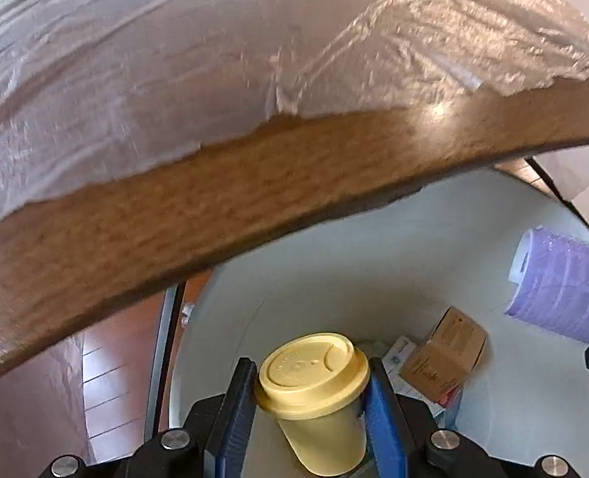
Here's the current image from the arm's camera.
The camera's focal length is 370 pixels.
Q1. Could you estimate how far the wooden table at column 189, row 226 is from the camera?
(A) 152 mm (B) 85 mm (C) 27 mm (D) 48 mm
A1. B

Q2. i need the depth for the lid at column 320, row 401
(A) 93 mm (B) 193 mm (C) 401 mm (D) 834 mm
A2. A

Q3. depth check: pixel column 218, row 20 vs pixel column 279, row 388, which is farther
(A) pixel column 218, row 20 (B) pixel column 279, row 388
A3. A

